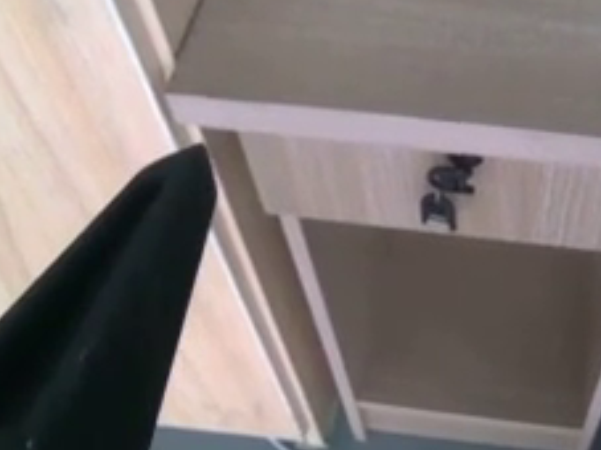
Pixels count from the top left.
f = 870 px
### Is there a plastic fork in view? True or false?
false

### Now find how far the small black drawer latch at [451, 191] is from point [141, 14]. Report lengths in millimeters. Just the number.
203

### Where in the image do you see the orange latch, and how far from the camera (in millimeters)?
not in the image

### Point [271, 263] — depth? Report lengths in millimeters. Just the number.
748

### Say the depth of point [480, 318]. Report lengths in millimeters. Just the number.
1042

